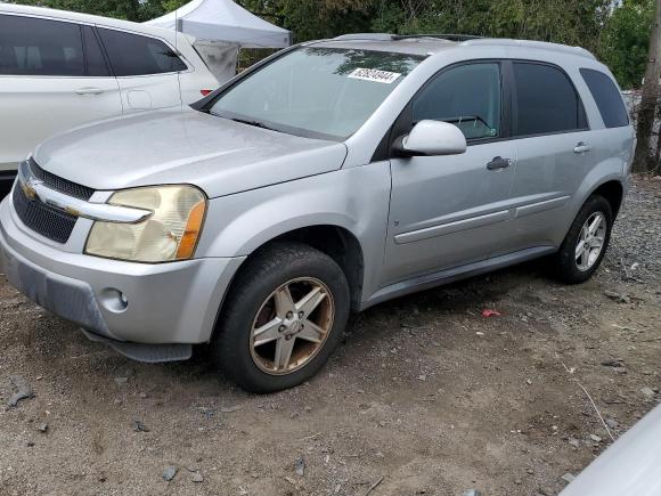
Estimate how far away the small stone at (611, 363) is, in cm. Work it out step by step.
Edge pixels: (600, 363), (623, 363)
Actual size ~ 12.9 cm
Size in the image = 623 - 600 = 23 px
Focal length ~ 700 px
Distance from the camera = focal length * actual size / size in the image = 700 * 12.9 / 23 = 392.6 cm
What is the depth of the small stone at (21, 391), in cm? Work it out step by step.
Edge pixels: (15, 375), (15, 406)
Actual size ~ 14.1 cm
Size in the image = 406 - 375 = 31 px
Distance from the camera = focal length * actual size / size in the image = 700 * 14.1 / 31 = 318.4 cm
